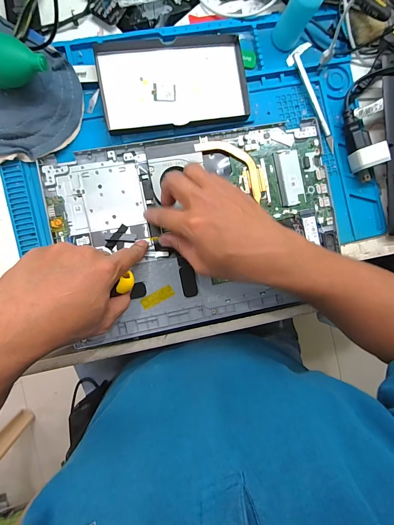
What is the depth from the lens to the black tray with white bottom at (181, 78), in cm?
35.6
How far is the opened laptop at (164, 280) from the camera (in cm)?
36.5
